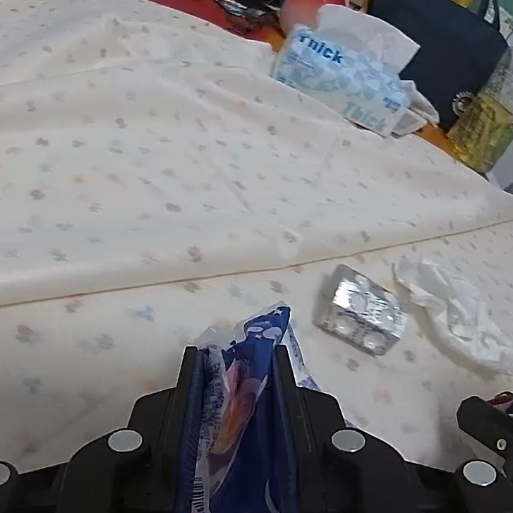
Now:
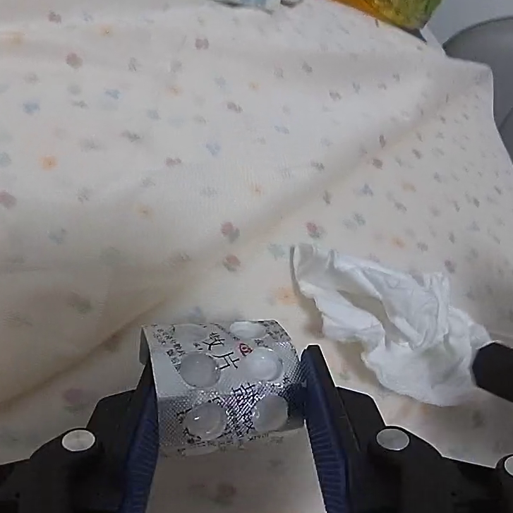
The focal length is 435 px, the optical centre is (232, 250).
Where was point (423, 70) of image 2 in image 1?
[484, 193]
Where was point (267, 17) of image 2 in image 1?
[382, 140]
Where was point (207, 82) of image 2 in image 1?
[347, 167]
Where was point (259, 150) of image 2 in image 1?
[378, 209]
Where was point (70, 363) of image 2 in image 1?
[278, 267]
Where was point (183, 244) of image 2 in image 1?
[340, 234]
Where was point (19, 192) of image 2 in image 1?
[246, 185]
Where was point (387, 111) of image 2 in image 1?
[455, 212]
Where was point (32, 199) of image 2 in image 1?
[254, 190]
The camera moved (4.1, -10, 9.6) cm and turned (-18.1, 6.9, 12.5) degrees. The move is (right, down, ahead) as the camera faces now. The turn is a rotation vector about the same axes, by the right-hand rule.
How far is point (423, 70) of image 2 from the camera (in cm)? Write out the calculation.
Same point in image 1: (484, 193)
Lens distortion: too large to triangulate
Estimated depth ≈ 29.9 cm
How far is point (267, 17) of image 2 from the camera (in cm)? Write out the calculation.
Same point in image 1: (382, 140)
Lens distortion: too large to triangulate
Estimated depth ≈ 27.5 cm
